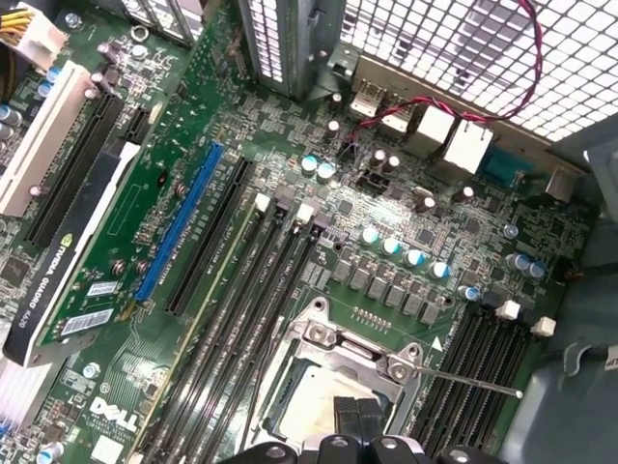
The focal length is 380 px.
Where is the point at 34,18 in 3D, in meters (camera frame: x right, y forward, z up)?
(-0.135, 0.188, 0.108)

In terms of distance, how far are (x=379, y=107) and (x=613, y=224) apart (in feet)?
0.40

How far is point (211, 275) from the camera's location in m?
0.20

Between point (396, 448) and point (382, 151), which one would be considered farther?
point (382, 151)

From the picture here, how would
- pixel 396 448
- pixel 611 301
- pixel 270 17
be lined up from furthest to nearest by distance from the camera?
pixel 611 301 > pixel 270 17 > pixel 396 448

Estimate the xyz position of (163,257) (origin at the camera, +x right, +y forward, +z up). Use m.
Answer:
(-0.074, 0.196, -0.010)

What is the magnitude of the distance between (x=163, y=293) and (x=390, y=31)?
0.17m

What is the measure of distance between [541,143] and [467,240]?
59 mm

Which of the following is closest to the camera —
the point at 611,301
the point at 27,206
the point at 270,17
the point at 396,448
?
the point at 396,448

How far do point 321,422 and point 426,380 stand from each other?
60 mm

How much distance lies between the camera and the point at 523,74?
14.5 centimetres

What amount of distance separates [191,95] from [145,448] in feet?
0.55

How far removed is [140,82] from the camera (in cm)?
20.9

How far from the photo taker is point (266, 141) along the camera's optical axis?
0.685ft

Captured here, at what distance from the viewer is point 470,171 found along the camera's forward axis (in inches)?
7.15

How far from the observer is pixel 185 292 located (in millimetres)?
194

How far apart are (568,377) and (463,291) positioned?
0.208 ft

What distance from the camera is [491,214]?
0.690 ft

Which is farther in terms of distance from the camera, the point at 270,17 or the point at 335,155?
the point at 335,155

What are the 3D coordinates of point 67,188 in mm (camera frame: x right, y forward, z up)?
(-125, 198, 25)

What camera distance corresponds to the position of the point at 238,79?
0.612ft

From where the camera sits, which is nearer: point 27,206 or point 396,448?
point 396,448

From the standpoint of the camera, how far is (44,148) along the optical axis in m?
0.20
